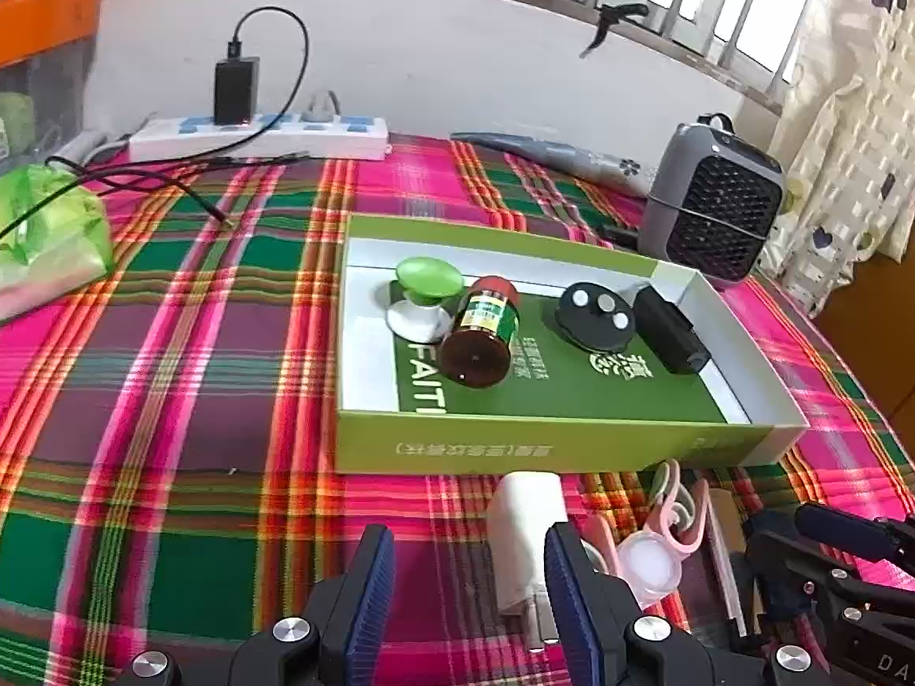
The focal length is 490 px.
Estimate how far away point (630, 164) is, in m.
0.468
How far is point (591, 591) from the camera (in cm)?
9.0
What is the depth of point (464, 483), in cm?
18.7
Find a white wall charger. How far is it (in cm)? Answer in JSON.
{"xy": [527, 547], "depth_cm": 14.2}
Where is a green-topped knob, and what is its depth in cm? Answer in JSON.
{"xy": [422, 295], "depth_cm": 21.4}
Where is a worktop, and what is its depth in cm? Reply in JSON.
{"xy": [153, 429], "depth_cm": 16.8}
